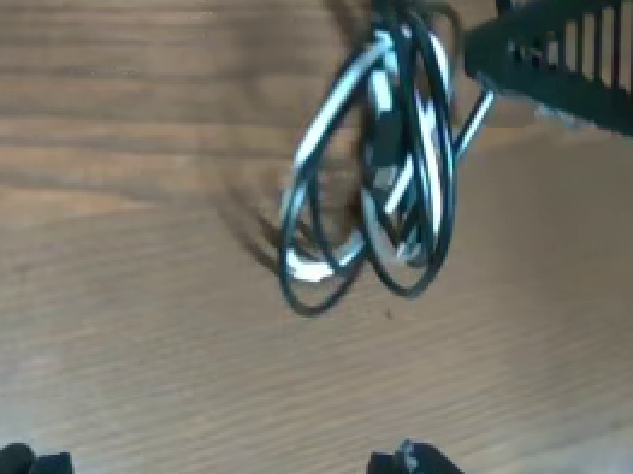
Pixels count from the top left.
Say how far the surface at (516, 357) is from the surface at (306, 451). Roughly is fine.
~14 cm

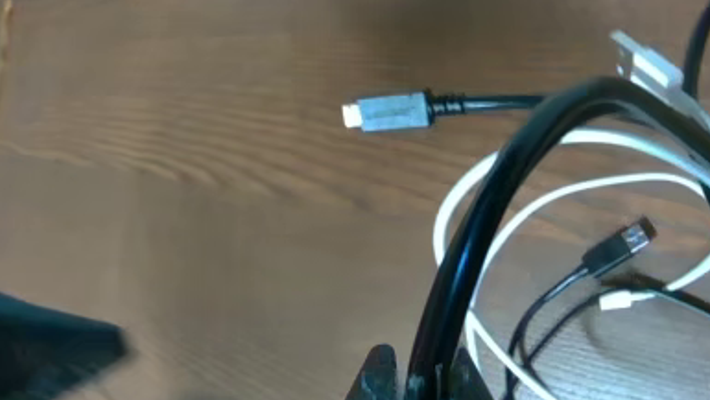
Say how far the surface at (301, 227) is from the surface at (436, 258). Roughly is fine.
~13 cm

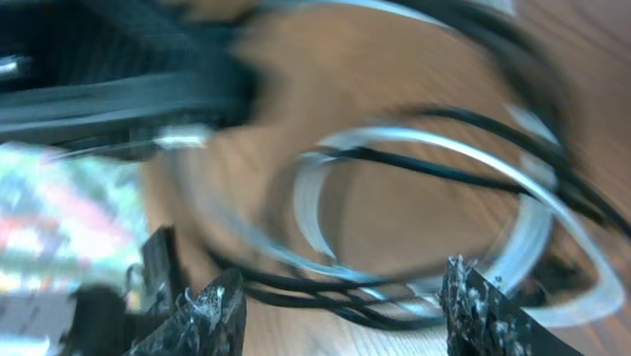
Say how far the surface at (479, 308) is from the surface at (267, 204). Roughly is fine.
~51 cm

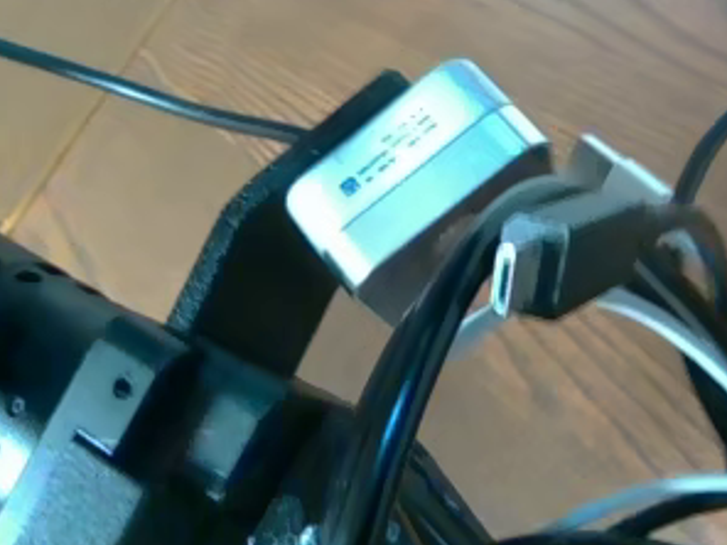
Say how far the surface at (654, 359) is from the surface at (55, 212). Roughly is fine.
~69 cm

